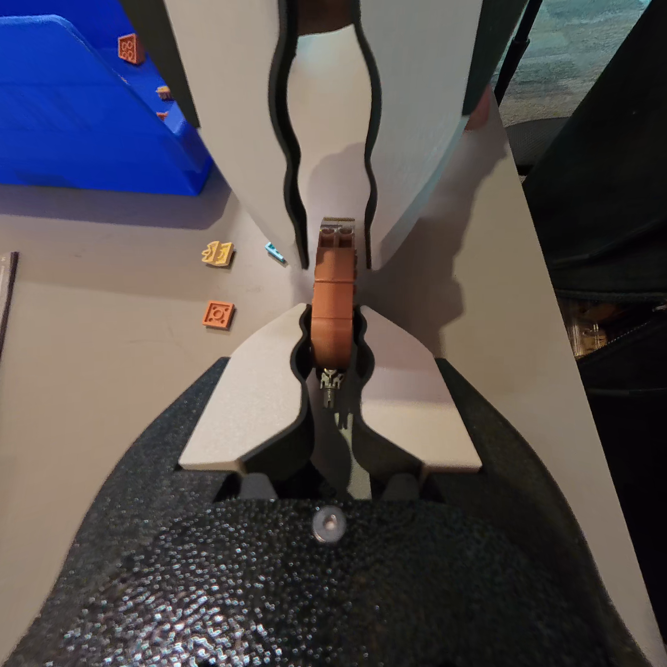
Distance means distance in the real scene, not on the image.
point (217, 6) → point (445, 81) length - 5.5 centimetres
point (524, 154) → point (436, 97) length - 36.4 centimetres
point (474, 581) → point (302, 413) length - 4.6 centimetres
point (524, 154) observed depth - 33.2 centimetres
